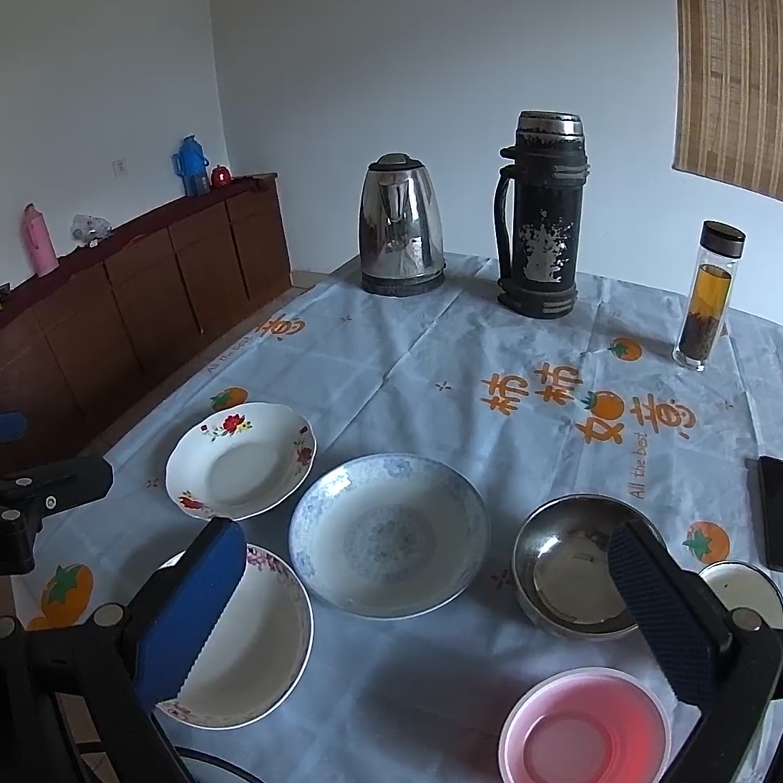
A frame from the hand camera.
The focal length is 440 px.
How much distance separates the camera from the blue-patterned plate seen at x=391, y=534? No need to be exact.
39 cm
The steel bowl seen at x=565, y=589 or the small white bowl seen at x=243, y=459: which one is nearer the camera?
the steel bowl
How far from the steel bowl seen at x=565, y=589 is the steel kettle seen at x=399, y=230? No need to be exact.
62 cm
Tell me if the steel kettle seen at x=399, y=230 is wider than 9 cm. (yes/no)
yes
